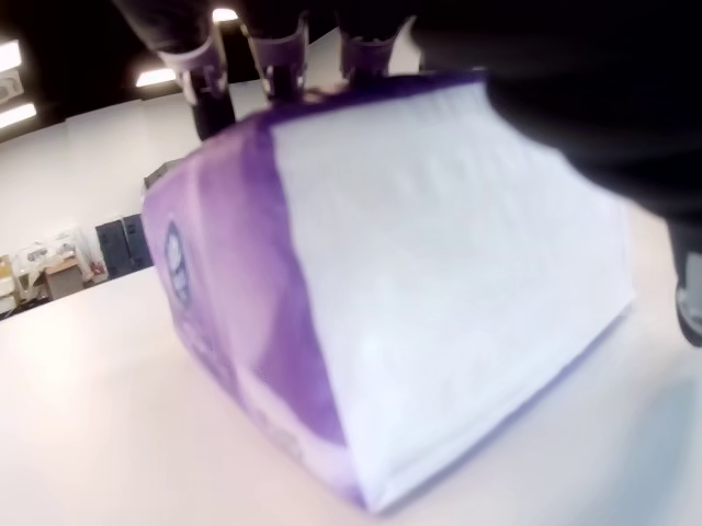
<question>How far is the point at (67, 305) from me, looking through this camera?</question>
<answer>about 14.2 in</answer>
